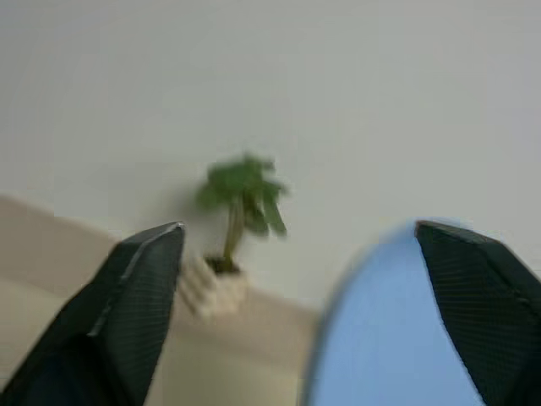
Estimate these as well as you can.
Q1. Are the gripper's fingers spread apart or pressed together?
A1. The gripper's fingers are spread apart.

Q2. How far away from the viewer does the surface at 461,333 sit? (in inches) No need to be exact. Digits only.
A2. 3

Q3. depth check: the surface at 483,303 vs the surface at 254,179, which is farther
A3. surface at 254,179

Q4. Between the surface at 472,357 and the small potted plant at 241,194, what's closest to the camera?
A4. surface at 472,357

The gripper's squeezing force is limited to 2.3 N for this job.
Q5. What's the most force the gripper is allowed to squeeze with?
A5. The gripper may squeeze with at most 2.3 N.

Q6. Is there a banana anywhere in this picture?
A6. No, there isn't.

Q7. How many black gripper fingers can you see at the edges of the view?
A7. Two fingers.

